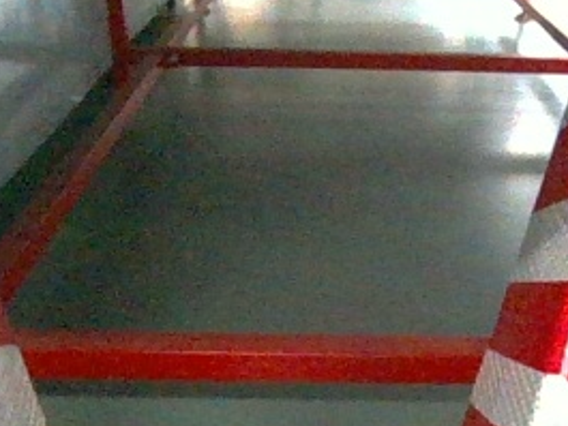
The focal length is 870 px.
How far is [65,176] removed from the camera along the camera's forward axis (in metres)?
1.447

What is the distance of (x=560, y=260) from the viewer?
1.900 feet

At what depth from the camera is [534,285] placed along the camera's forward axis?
0.620 meters

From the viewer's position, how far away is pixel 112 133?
5.651ft
